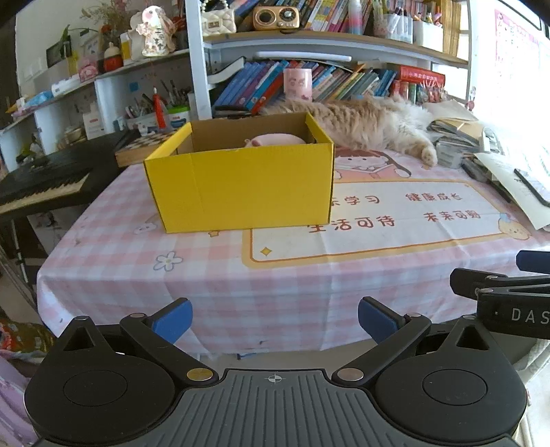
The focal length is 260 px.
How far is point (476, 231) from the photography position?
0.327 metres

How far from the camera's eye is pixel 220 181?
0.303 metres

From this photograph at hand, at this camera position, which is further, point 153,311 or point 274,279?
point 153,311

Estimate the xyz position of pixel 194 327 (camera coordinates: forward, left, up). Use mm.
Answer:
(337, 117, -128)

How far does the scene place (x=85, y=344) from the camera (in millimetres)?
71

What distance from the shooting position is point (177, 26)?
563 mm

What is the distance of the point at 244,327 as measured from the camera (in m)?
0.337

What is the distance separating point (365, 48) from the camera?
0.673 m

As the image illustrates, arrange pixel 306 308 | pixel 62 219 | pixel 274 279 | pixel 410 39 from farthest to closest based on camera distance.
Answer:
pixel 62 219 > pixel 410 39 > pixel 306 308 > pixel 274 279

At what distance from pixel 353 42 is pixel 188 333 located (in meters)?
0.894

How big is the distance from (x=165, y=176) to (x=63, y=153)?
795mm

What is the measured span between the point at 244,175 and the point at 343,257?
0.154 metres

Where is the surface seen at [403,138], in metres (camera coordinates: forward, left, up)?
(0.575, -0.329, 0.257)

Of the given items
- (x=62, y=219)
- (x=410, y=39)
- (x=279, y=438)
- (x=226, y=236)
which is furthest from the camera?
(x=62, y=219)

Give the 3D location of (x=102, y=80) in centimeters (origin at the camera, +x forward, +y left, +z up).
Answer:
(64.2, 63.4, 57.0)

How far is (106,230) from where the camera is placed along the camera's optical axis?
0.369m

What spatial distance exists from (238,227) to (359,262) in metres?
0.166

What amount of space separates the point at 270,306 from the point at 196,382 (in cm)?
25.5

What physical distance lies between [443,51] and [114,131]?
1253mm

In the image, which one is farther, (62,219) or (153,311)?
(62,219)

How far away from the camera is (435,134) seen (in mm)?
583

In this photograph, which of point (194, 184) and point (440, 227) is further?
point (440, 227)

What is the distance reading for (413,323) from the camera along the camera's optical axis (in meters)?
0.083
